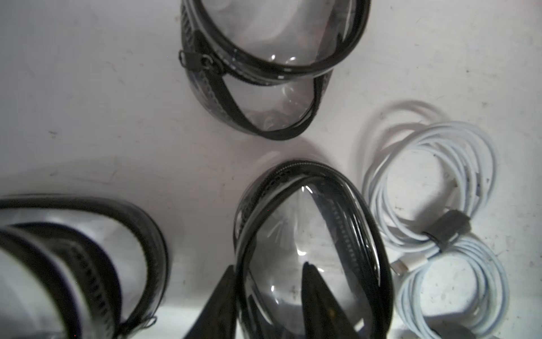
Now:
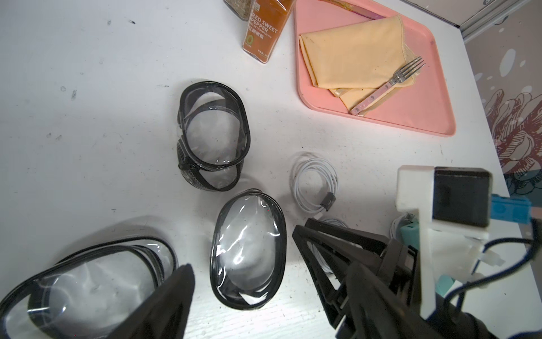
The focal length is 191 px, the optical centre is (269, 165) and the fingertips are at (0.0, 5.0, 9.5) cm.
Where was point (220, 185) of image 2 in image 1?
[269, 124]
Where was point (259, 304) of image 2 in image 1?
out of view
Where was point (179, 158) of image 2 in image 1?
[182, 39]
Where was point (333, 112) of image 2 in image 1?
out of view
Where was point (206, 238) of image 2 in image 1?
[224, 228]
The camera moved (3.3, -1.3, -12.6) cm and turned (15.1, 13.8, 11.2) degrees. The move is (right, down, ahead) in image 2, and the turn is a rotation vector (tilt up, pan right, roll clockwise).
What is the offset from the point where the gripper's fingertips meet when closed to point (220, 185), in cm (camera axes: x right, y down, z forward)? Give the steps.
In image 1: (269, 124)
Lens distortion: small
Corrected for the turn = (269, 124) rotated by (-15.1, -13.8, -11.2) degrees = (219, 180)
Parallax in y = 180 − 185 = -5 px, too small to triangulate
Depth by eye ≈ 22.9 cm
Right of the camera ≈ -5.9 cm
Down from the camera ≈ 2.2 cm
From the fingertips = (right, down, depth) − fingertips = (-5.9, 2.2, 22.9) − (0.0, 5.0, 9.5) = (-5.9, -2.8, 13.4) cm
If I closed now, would that point be between the fingertips? no
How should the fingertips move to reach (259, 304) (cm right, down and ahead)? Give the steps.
In image 1: out of view, so can't triangulate
Depth by eye ≈ 19.2 cm
Right of the camera ≈ -1.0 cm
Down from the camera ≈ 13.1 cm
From the fingertips = (right, down, depth) − fingertips = (-1.0, 13.1, 19.2) − (0.0, 5.0, 9.5) = (-1.0, 8.1, 9.7) cm
If I closed now, would that point be between the fingertips? no
